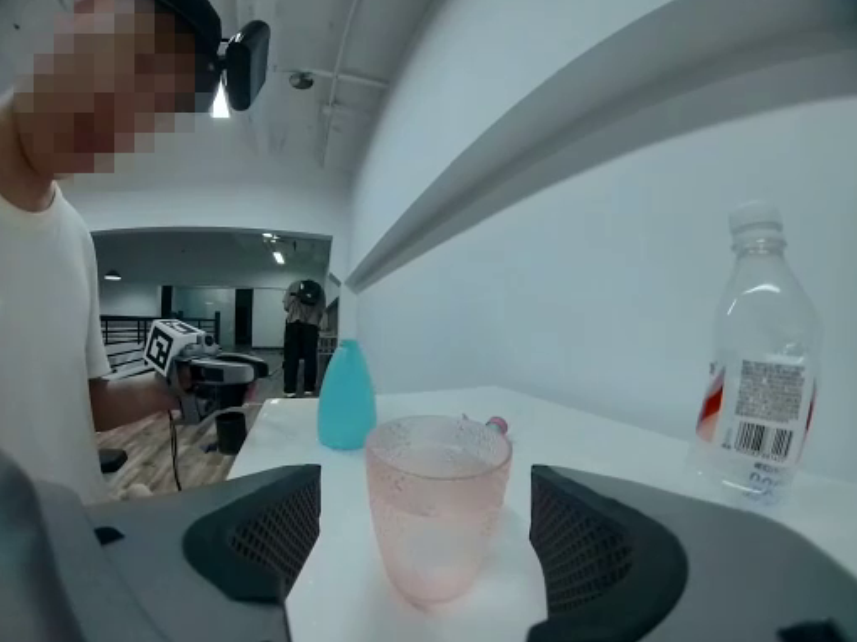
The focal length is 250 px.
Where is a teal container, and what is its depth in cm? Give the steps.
Position in the image: (347, 397)
Edge pixels: (320, 394), (373, 394)
Span in pixels = 373 - 320 = 53 px
True span ≈ 7.2 cm
Depth = focal length * true span / span in pixels = 250 * 7.2 / 53 = 34.0 cm
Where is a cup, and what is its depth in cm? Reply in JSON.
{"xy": [417, 478], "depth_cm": 10.1}
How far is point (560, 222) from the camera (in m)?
0.592
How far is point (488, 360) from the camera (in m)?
0.871
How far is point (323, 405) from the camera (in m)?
0.326
